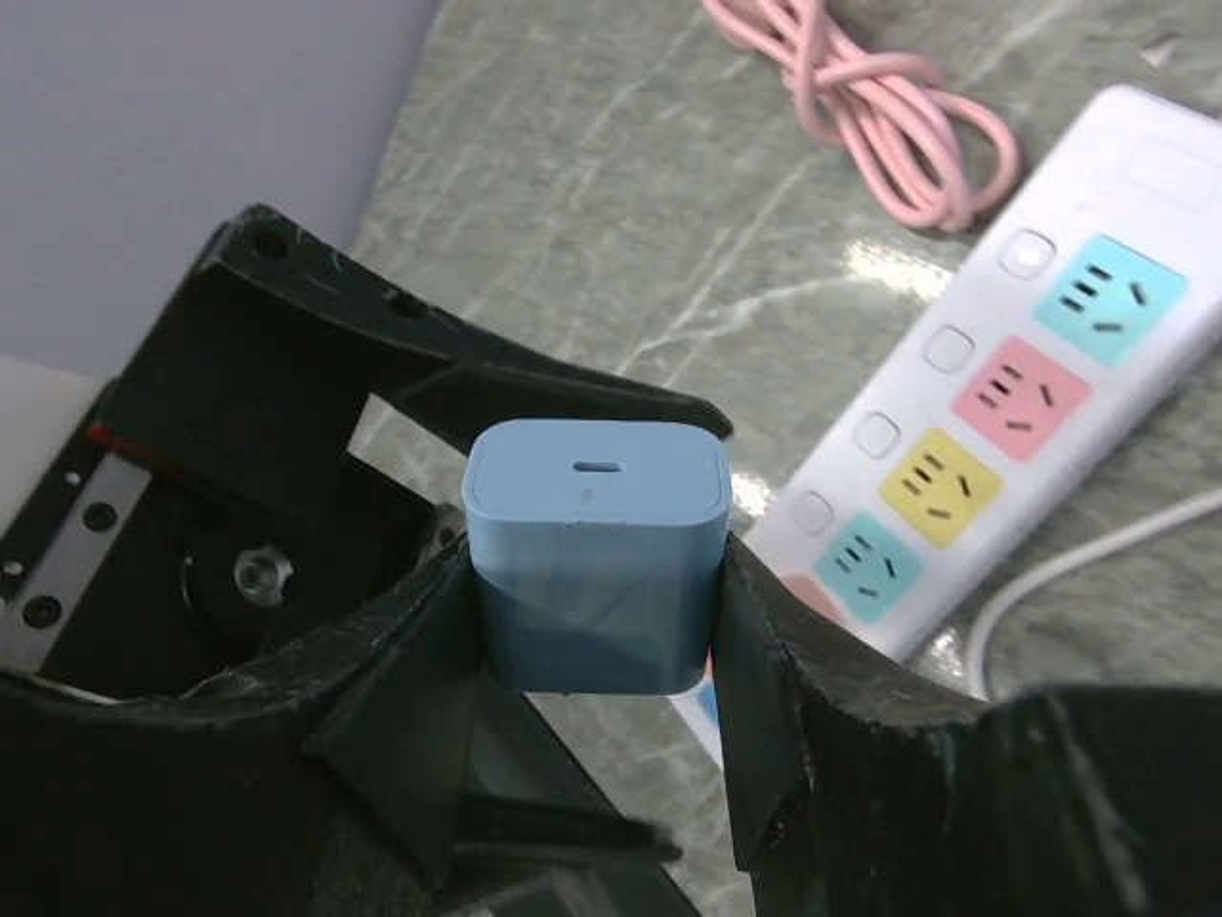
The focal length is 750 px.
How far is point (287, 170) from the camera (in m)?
0.626
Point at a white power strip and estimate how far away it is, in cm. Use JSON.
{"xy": [1083, 304], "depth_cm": 25.3}
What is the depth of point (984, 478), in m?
0.269
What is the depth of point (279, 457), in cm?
17.1
